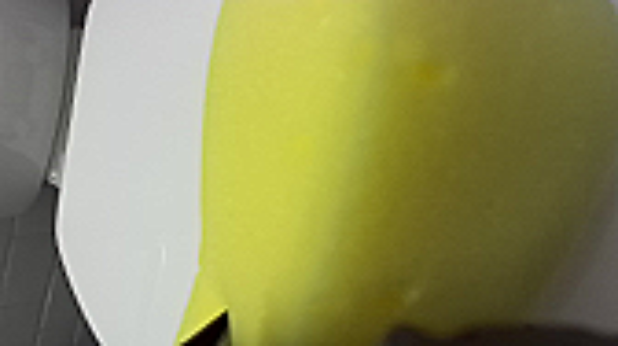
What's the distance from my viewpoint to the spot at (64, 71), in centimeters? 33.6 centimeters.
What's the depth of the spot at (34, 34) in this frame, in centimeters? 31.7 centimeters.
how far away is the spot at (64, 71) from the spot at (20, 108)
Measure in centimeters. 5.6 centimeters.
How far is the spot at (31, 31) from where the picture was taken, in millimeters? 314 millimeters.
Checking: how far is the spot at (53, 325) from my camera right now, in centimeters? 71.9 centimeters.
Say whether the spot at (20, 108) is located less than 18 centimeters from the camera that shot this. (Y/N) N.
